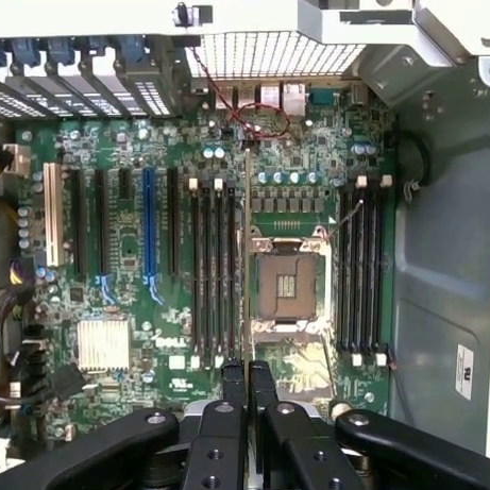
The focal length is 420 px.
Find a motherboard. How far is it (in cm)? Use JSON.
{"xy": [191, 243], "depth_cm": 35.7}
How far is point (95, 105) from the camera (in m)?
0.317
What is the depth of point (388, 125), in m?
0.345
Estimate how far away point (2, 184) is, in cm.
34.9
